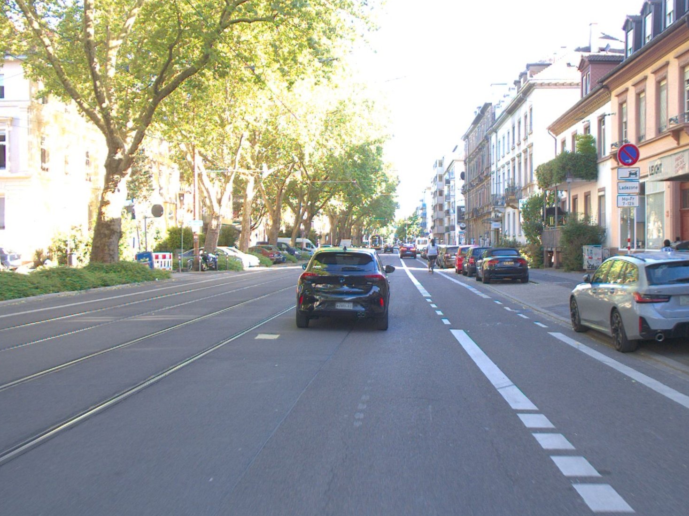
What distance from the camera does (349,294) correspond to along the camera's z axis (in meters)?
13.0

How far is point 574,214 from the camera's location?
35776 mm

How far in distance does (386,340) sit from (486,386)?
421 centimetres

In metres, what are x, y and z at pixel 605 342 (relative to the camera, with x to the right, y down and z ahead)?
(4.45, 1.37, 12.75)

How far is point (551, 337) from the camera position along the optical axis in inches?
509

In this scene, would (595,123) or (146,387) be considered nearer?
(146,387)

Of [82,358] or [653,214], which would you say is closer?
[82,358]

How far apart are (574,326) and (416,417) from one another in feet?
30.5

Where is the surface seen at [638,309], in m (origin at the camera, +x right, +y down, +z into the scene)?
(4.29, 0.72, 10.85)

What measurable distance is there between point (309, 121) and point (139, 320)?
35.6m

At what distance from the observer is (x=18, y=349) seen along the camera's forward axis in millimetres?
11001

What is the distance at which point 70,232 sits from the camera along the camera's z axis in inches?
1967

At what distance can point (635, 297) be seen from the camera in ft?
36.5

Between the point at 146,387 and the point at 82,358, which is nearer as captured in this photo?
the point at 146,387

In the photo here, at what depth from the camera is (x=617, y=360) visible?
1038 cm

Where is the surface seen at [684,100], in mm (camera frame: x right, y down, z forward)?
(11798, -5209, 25635)

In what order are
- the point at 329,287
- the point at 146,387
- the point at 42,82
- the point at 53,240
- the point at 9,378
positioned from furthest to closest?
the point at 53,240
the point at 42,82
the point at 329,287
the point at 9,378
the point at 146,387

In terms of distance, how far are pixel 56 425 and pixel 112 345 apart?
5.14 metres

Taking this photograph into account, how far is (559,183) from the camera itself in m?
37.1

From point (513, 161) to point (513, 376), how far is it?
5546 centimetres

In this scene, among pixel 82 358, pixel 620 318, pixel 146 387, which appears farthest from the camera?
pixel 620 318

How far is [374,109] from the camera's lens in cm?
6098

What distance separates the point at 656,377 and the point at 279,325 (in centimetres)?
667
